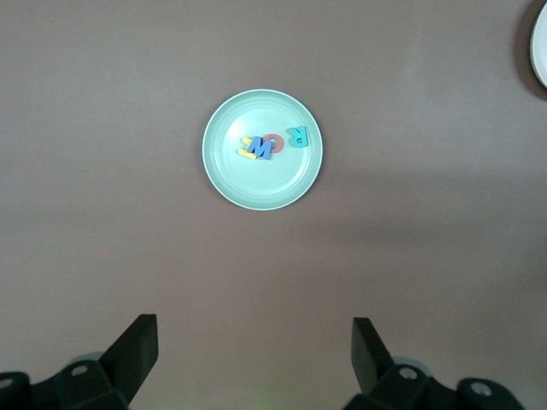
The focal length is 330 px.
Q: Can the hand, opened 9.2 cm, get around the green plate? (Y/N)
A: N
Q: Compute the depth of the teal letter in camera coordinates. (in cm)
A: about 56.0 cm
